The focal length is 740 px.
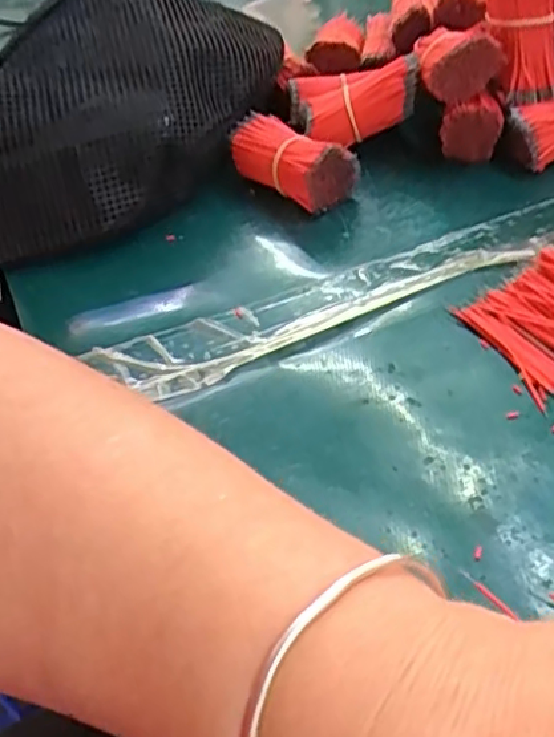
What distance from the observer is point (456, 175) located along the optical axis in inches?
16.77

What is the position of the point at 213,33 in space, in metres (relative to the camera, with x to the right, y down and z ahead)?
(-0.038, -0.202, 0.458)

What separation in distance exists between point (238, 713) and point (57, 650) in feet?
0.16

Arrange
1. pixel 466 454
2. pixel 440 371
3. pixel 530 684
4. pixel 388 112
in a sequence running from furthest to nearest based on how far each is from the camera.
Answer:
1. pixel 388 112
2. pixel 440 371
3. pixel 466 454
4. pixel 530 684

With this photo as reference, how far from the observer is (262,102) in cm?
45.1

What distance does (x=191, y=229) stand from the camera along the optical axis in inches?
16.22

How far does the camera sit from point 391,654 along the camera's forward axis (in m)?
0.15

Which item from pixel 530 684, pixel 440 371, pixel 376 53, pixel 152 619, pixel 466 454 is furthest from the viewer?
pixel 376 53

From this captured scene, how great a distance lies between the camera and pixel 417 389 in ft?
0.98

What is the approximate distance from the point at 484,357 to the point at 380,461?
0.07 meters

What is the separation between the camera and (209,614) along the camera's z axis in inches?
6.36

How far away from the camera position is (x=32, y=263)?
401mm

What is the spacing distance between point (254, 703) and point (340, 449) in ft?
0.45

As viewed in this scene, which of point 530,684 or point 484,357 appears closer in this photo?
point 530,684

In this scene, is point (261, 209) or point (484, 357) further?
point (261, 209)

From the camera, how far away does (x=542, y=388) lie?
291 mm

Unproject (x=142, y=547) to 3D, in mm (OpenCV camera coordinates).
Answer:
(-32, 43, 178)

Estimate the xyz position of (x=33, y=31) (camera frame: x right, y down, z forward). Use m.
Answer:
(-0.130, -0.180, 0.412)

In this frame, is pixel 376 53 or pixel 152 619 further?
pixel 376 53

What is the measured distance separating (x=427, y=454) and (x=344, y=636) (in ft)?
0.42

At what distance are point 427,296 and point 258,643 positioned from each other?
0.725 feet

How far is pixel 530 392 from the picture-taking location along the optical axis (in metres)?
0.29

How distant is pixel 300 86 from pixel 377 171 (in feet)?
0.25
